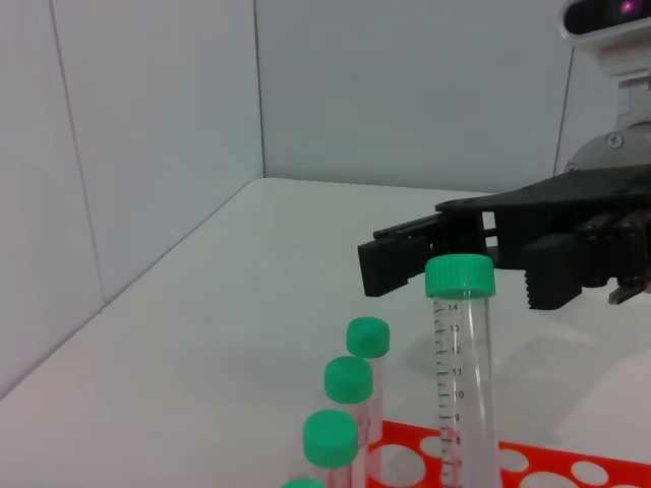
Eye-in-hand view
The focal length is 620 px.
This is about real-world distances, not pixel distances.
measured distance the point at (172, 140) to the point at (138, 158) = 0.060 metres
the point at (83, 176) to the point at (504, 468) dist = 0.364 metres
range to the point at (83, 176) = 0.483 metres
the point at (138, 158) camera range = 0.554 metres
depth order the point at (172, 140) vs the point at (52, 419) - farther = the point at (172, 140)
